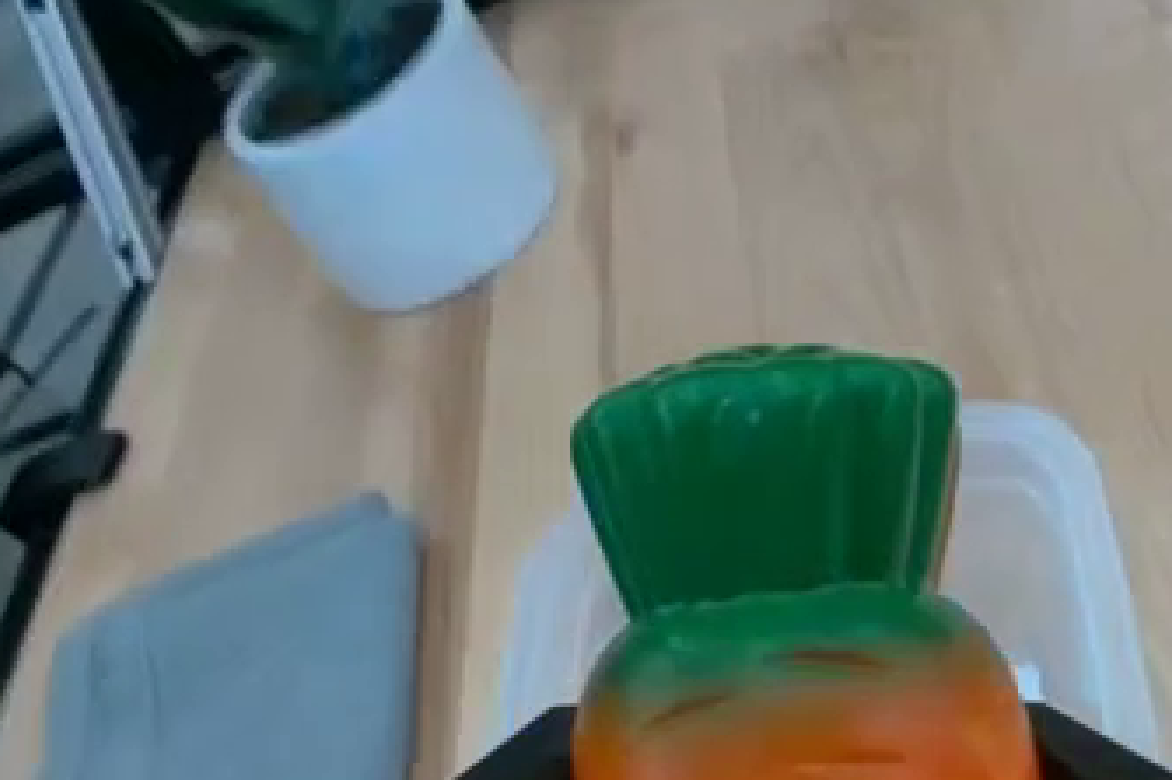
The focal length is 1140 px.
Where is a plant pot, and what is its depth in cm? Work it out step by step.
Pixel: (414, 183)
Edge pixels: (288, 221), (514, 81)
Apparent size = √((514 − 288)² + (221 − 81)²) = 266 px
Physical size ≈ 9.4 cm
Distance = focal length × physical size ÷ apparent size = 1140 × 9.4 ÷ 266 = 40.3 cm
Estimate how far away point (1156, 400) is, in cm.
27.3
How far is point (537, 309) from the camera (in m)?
0.391
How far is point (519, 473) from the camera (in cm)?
34.6
